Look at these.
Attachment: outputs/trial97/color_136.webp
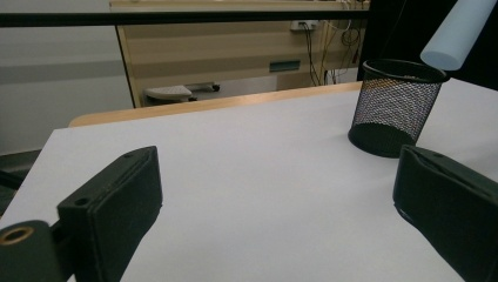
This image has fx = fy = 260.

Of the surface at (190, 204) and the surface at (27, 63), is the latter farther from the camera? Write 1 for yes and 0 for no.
1

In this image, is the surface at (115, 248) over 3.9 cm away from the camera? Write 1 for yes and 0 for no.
1

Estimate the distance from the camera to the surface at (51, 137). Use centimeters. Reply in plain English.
Looking through the camera, the surface at (51, 137) is about 33.2 cm away.

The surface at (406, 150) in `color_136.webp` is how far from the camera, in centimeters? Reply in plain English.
The surface at (406, 150) in `color_136.webp` lies at roughly 8.6 cm from the camera.

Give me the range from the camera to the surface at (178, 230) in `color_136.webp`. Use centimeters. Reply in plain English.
The image puts the surface at (178, 230) in `color_136.webp` at a depth of 21.0 cm.

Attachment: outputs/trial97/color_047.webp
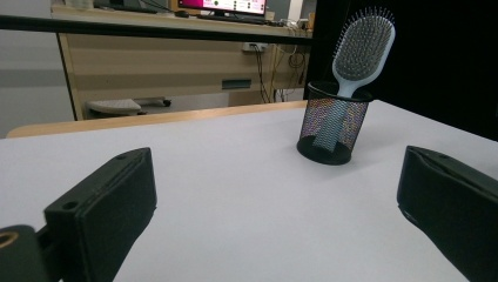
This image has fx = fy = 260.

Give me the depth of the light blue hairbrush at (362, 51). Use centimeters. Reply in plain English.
Judging by eye, the light blue hairbrush at (362, 51) is 36.0 cm from the camera.

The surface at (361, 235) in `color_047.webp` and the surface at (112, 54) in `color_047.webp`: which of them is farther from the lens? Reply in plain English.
Looking at the surface at (361, 235) in `color_047.webp` and the surface at (112, 54) in `color_047.webp`, the one further back is the surface at (112, 54) in `color_047.webp`.

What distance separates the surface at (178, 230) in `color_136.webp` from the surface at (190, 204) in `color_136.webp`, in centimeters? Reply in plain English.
The segment joining the surface at (178, 230) in `color_136.webp` and the surface at (190, 204) in `color_136.webp` has a length of 3.0 cm.

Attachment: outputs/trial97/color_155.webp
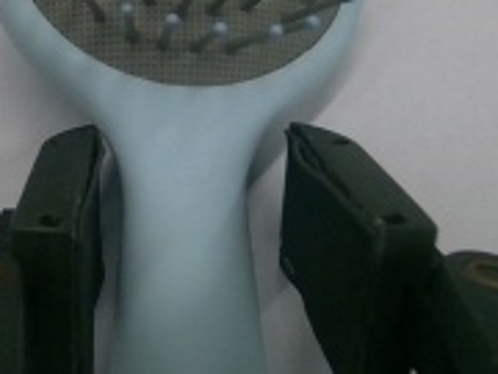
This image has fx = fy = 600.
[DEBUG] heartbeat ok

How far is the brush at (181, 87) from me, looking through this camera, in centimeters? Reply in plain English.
From the viewpoint of this photo, the brush at (181, 87) is 9.2 cm away.

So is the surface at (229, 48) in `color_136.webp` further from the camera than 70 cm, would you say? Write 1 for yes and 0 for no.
1

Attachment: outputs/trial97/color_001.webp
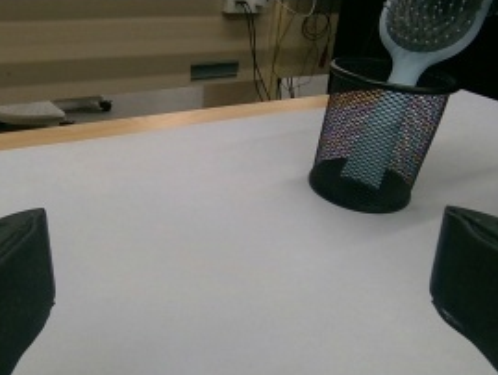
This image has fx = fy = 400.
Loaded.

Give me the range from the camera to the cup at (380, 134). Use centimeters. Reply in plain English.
The camera sees the cup at (380, 134) at a depth of 29.4 cm.

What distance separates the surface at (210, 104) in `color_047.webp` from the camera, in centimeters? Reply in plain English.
Judging by eye, the surface at (210, 104) in `color_047.webp` is 224.6 cm from the camera.

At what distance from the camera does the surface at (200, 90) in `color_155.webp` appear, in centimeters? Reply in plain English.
Relative to the camera, the surface at (200, 90) in `color_155.webp` sits at a depth of 9.3 cm.

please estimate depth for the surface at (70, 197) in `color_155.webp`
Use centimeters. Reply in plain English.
Looking through the camera, the surface at (70, 197) in `color_155.webp` is about 7.3 cm away.

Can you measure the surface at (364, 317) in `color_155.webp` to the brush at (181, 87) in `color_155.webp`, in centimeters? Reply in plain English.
The vector from the surface at (364, 317) in `color_155.webp` to the brush at (181, 87) in `color_155.webp` has a length of 4.2 cm.

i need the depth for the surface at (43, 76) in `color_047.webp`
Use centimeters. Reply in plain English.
The scene depth at the surface at (43, 76) in `color_047.webp` is 109.7 cm.

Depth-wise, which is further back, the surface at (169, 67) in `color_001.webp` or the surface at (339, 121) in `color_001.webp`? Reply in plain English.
Checking the surface at (169, 67) in `color_001.webp` against the surface at (339, 121) in `color_001.webp`, the farther from the camera turns out to be the surface at (169, 67) in `color_001.webp`.

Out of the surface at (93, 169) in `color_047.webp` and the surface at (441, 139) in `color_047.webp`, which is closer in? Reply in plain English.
Of the surface at (93, 169) in `color_047.webp` and the surface at (441, 139) in `color_047.webp`, nearest the camera position is the surface at (93, 169) in `color_047.webp`.

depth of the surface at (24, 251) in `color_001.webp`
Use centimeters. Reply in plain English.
The depth of the surface at (24, 251) in `color_001.webp` is 7.5 cm.

